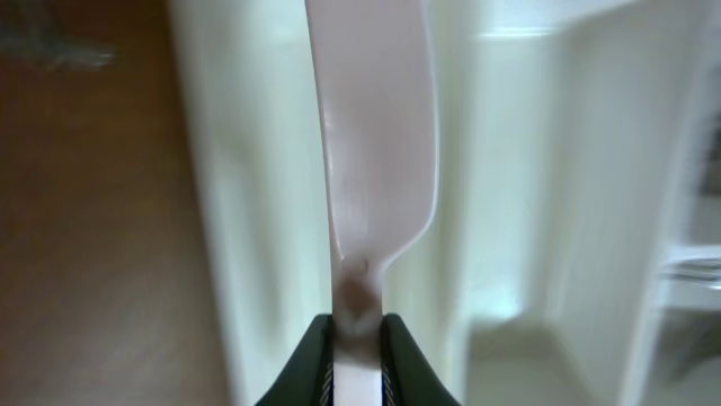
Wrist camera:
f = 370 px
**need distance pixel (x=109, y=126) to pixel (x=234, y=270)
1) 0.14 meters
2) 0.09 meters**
2

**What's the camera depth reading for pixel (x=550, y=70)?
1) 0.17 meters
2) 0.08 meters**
1

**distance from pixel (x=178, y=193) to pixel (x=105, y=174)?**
0.04 meters

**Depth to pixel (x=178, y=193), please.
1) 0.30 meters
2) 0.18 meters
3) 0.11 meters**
2

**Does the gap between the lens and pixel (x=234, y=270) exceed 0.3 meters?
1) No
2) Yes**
1

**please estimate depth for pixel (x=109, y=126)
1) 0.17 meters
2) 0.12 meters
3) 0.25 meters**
1

